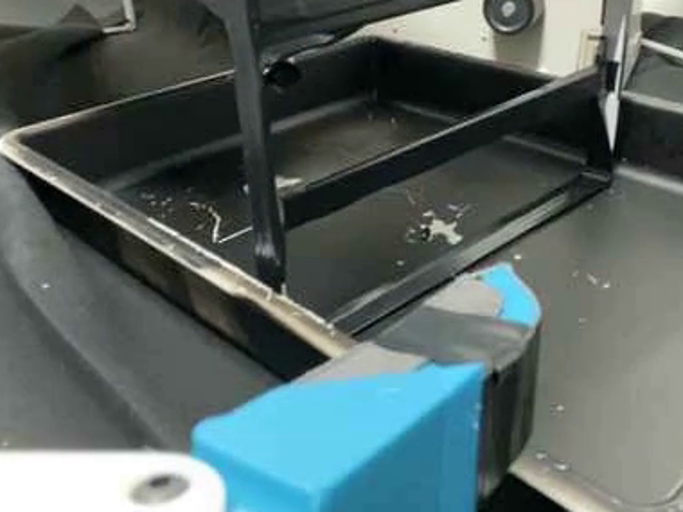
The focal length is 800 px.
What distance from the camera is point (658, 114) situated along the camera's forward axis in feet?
1.367

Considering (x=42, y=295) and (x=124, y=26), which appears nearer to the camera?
(x=42, y=295)

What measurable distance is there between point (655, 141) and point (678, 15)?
0.317 m

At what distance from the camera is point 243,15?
24.3 cm

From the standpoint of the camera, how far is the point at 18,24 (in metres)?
0.761

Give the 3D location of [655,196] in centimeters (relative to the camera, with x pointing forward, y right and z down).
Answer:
(41.8, 16.7, -3.2)

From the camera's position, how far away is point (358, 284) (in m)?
0.364

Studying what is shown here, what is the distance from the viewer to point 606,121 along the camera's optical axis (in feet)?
1.372

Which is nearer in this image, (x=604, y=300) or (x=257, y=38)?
(x=257, y=38)

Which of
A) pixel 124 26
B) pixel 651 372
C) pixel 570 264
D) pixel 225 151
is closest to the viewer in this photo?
pixel 651 372

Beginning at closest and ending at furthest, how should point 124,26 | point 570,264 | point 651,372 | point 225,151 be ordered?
point 651,372, point 570,264, point 225,151, point 124,26

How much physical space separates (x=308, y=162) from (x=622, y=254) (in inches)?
7.70

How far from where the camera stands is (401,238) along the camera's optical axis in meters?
0.397

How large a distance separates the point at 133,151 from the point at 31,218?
0.105m

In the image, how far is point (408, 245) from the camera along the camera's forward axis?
0.390m

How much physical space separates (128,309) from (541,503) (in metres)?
0.210

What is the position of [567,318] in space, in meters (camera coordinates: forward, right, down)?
(0.331, 0.094, 0.026)

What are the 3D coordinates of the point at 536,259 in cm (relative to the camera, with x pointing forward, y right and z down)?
(37.2, 9.2, 0.2)

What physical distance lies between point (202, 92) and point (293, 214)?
22.1cm

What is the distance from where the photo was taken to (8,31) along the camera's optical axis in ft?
2.436

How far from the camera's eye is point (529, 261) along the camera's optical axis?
37.1 cm

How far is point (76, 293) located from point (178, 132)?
17.9cm
